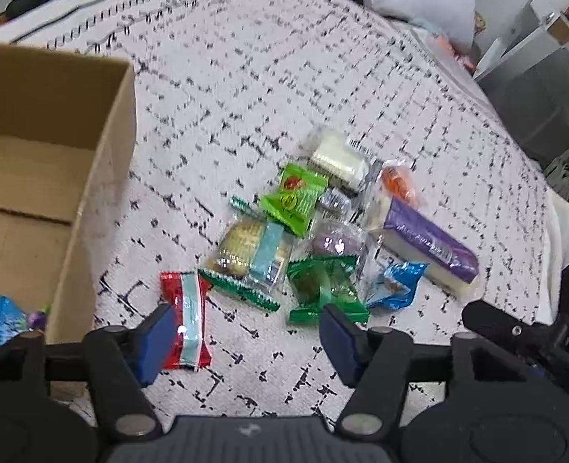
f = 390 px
Of the spot at (305, 244) and the spot at (302, 86), which has the smaller depth?
Answer: the spot at (305, 244)
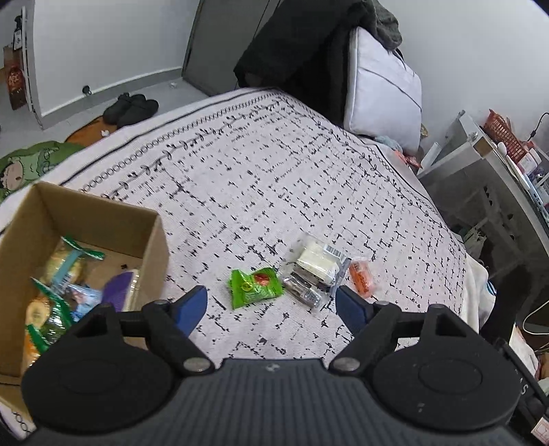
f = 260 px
Of the spot at (293, 344) and the spot at (164, 253), which has the smaller depth?
Answer: the spot at (164, 253)
